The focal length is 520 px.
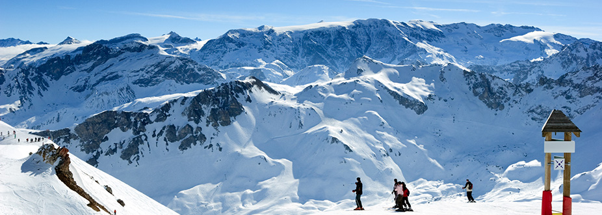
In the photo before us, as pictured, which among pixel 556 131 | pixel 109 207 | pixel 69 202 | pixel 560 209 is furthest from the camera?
pixel 109 207

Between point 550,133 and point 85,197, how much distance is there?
38.0 metres

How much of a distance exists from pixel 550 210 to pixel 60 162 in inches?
1563

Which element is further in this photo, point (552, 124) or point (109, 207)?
point (109, 207)

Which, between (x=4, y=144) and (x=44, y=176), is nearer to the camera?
(x=44, y=176)

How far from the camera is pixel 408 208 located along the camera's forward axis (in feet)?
117

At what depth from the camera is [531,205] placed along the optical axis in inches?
1463

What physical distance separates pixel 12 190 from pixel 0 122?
4332 centimetres

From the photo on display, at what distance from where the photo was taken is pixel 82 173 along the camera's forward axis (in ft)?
177

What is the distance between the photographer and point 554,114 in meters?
25.0

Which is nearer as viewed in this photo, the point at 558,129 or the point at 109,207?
the point at 558,129

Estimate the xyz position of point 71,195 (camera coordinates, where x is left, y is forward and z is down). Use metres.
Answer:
(19.33, 43.56, 7.43)

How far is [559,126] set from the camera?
955 inches

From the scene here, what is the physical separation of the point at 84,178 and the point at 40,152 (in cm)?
701

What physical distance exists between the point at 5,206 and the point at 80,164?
26301 millimetres

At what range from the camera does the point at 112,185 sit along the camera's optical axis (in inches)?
2522

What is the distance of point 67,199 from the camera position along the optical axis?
42812 millimetres

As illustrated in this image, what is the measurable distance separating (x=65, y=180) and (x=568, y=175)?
39857mm

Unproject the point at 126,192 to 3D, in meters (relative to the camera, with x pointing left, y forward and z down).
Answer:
(22.46, 66.44, 10.92)

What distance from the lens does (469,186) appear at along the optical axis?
47594 mm

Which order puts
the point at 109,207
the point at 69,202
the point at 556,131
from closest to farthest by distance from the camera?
the point at 556,131, the point at 69,202, the point at 109,207

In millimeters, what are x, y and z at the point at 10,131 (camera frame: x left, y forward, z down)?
(36468, 64875, 3063)

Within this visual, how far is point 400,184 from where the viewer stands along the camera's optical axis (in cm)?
3575
